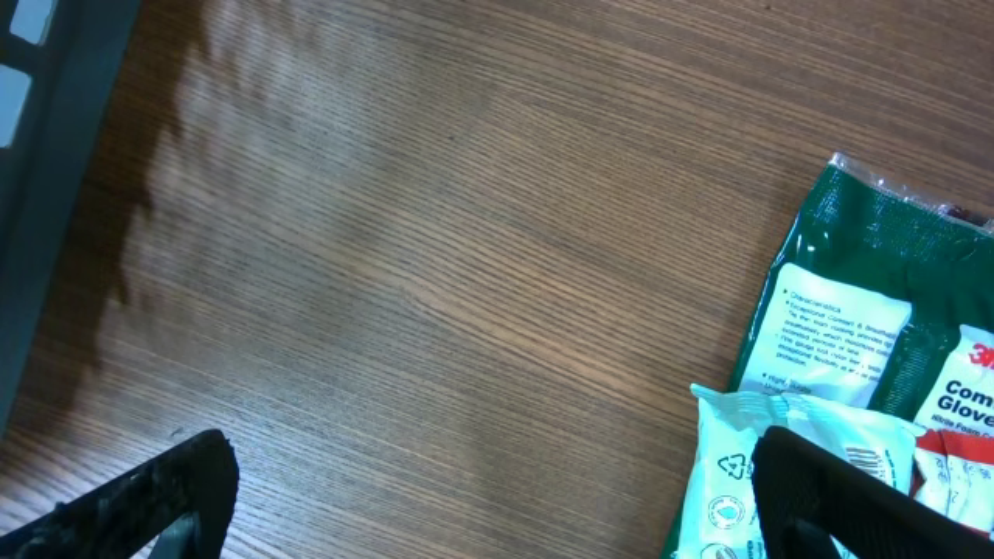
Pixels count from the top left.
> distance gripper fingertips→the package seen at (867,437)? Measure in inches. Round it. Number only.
7
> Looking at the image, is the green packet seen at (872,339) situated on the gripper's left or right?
right
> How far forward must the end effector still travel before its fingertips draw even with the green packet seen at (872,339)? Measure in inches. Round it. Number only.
4
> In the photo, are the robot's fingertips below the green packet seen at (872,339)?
yes
